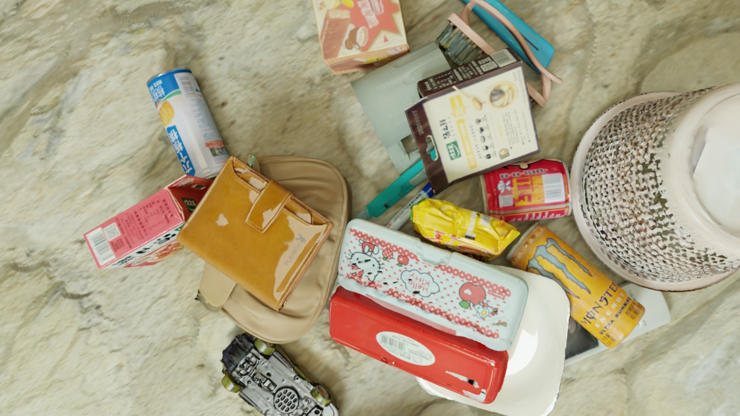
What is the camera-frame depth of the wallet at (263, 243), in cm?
61.0
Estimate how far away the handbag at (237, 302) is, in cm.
66.7
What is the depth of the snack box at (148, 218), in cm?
66.8
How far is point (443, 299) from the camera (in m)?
0.60
